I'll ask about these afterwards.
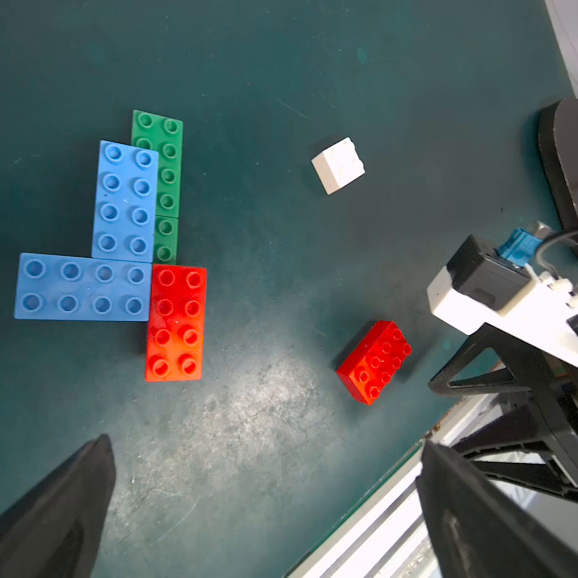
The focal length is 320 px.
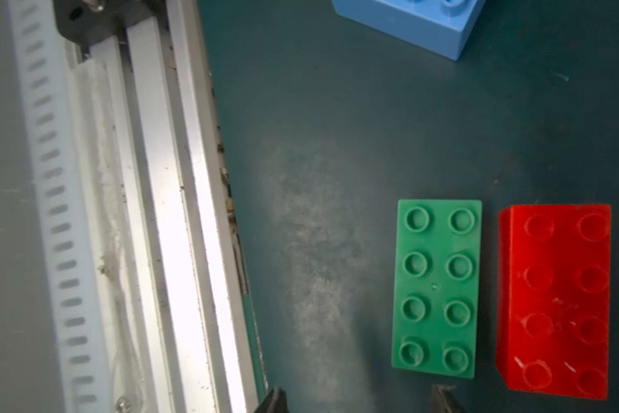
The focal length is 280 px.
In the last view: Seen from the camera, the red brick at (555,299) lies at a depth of 96 mm.
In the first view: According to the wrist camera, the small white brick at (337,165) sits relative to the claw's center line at 48 mm up.
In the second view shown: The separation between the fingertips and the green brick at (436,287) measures 50 mm.
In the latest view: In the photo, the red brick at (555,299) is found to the right of the gripper.
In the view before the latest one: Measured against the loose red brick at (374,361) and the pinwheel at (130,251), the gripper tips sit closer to the pinwheel.
